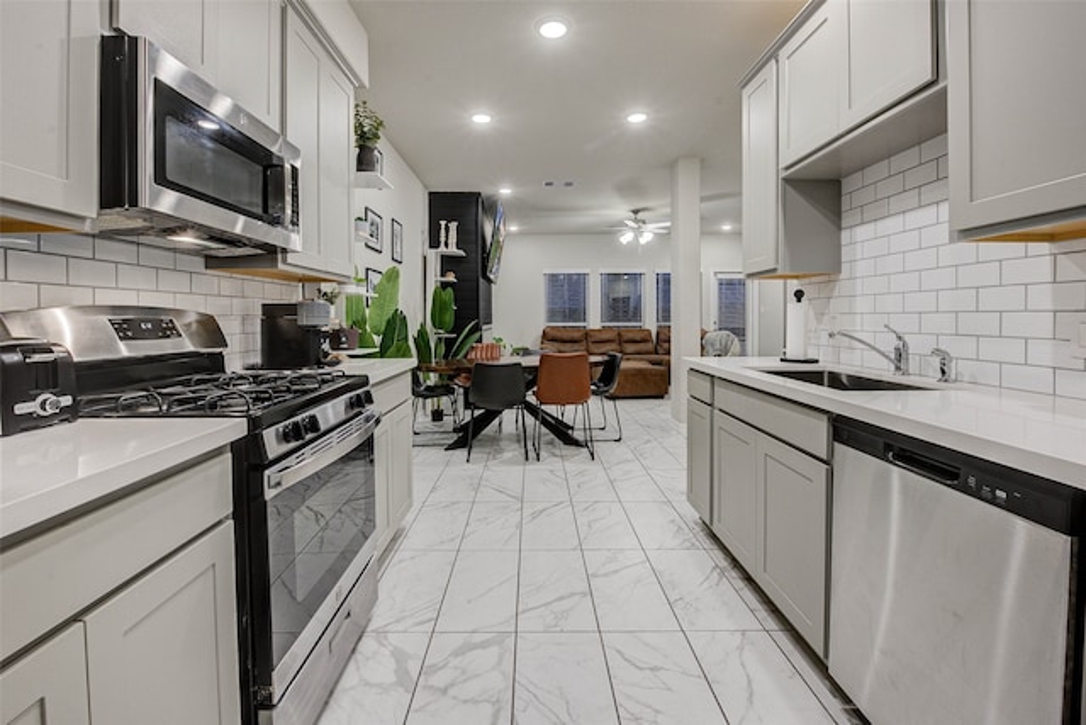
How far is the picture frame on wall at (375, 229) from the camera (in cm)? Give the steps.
Opposite edges: (373, 210), (375, 251)
Real size ≈ 36.0 cm
Apparent size = √((375 - 373)² + (251 - 210)²) = 41 px
Focal length ≈ 540 px
Depth = focal length × real size / apparent size = 540 × 36.0 / 41 = 474.1 cm
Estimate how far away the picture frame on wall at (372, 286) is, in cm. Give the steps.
Opposite edges: (380, 270), (371, 301)
Real size ≈ 29.3 cm
Apparent size = √((380 - 371)² + (301 - 270)²) = 32 px
Depth = focal length × real size / apparent size = 540 × 29.3 / 32 = 494.4 cm
